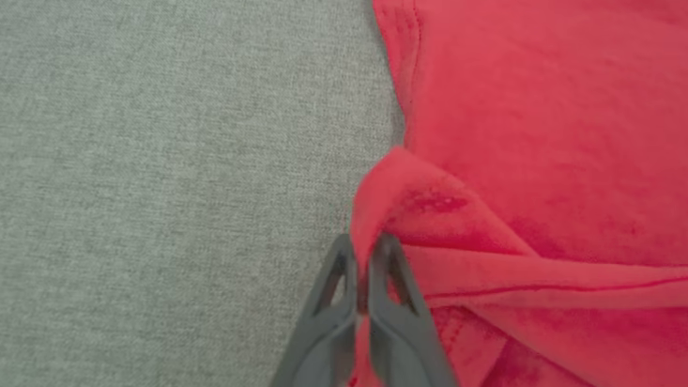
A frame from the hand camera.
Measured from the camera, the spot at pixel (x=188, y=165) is 14.9 cm away.
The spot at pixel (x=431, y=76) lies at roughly 16.5 cm from the camera.
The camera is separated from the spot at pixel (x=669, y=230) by 15.4 cm.
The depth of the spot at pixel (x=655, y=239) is 15.2 cm.
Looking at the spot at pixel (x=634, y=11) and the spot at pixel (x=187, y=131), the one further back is the spot at pixel (x=634, y=11).
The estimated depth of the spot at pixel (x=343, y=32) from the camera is 18.1 cm.
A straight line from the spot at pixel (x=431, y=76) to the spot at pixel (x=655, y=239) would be 9.5 cm long.
